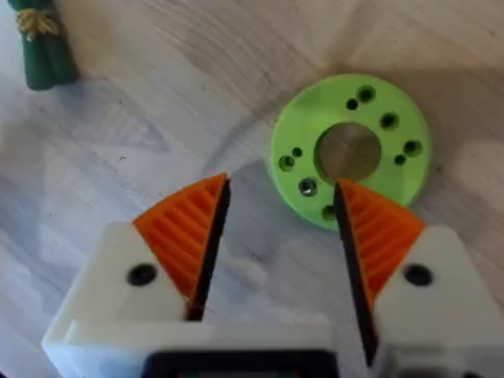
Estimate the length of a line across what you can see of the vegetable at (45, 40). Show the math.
Real span ≈ 2.7 cm
Opposite edges: (22, 46), (65, 36)
Apparent span = √((65 − 22)² + (46 − 36)²) = 44 px
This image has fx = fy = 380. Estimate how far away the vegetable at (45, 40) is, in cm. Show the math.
Distance from the camera = focal length × real span / apparent span = 380 × 2.7 / 44 = 23.3 cm
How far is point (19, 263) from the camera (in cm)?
30.0
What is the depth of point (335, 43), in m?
0.221
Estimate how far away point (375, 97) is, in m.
0.205
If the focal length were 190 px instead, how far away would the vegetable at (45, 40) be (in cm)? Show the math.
Distance from the camera = focal length × real span / apparent span = 190 × 2.7 / 44 = 11.7 cm
